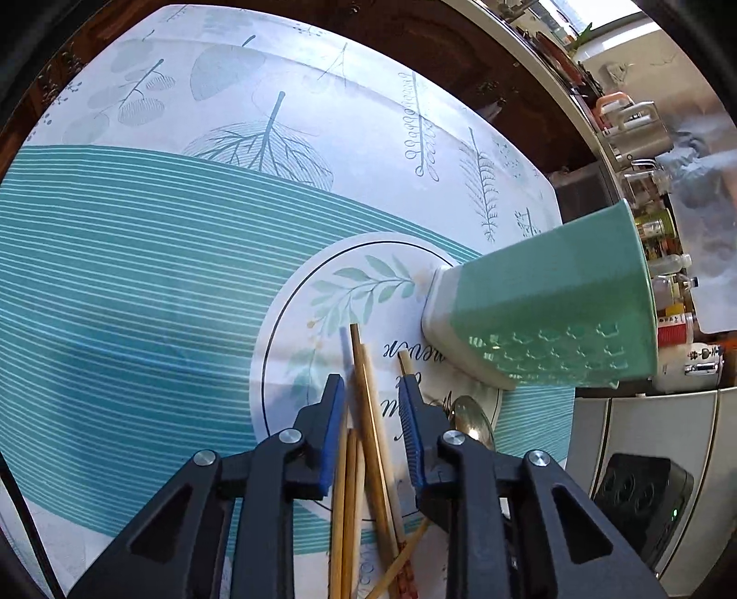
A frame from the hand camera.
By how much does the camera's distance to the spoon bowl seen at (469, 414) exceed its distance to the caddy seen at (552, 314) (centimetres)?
Roughly 7.7 cm.
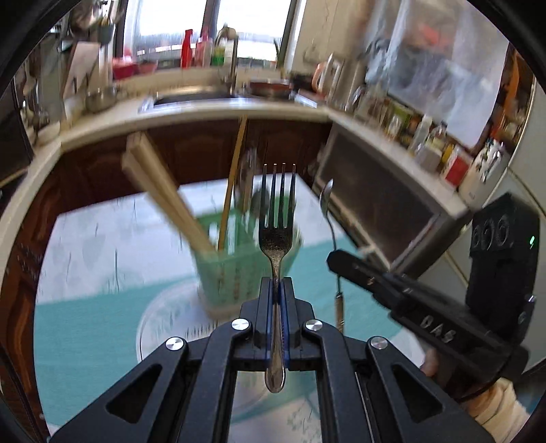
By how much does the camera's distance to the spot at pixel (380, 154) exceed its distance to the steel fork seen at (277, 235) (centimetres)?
Roughly 46.5 cm.
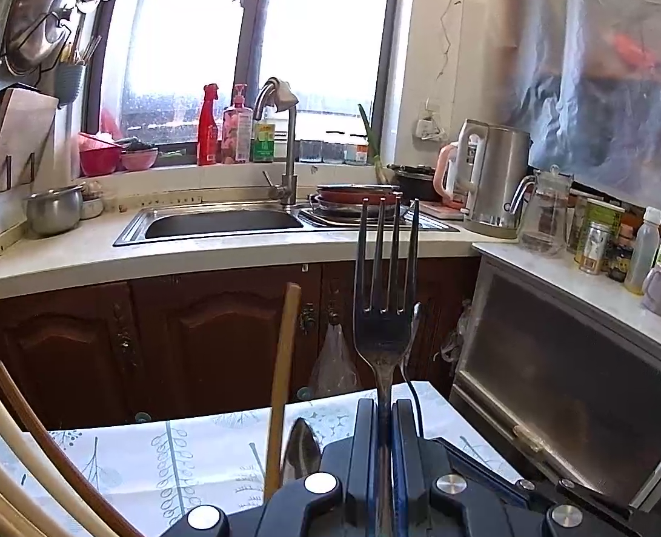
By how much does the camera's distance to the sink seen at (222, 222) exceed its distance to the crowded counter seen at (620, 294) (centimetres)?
Roughly 42.7 cm.
